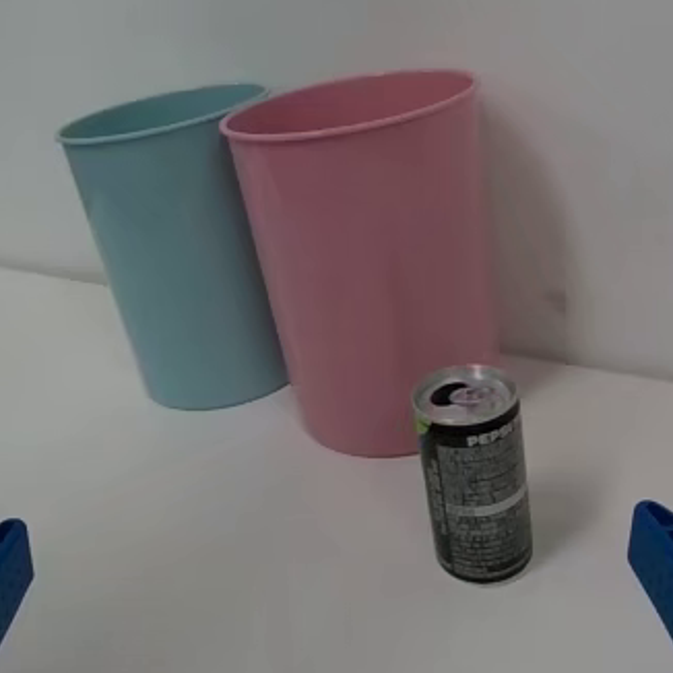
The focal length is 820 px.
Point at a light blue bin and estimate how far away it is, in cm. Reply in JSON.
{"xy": [168, 213], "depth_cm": 56.1}
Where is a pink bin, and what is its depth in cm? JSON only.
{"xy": [370, 228], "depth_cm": 46.7}
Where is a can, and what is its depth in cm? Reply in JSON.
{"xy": [469, 430], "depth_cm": 38.0}
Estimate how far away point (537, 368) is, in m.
0.60
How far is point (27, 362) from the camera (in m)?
0.78
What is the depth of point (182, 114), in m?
0.68
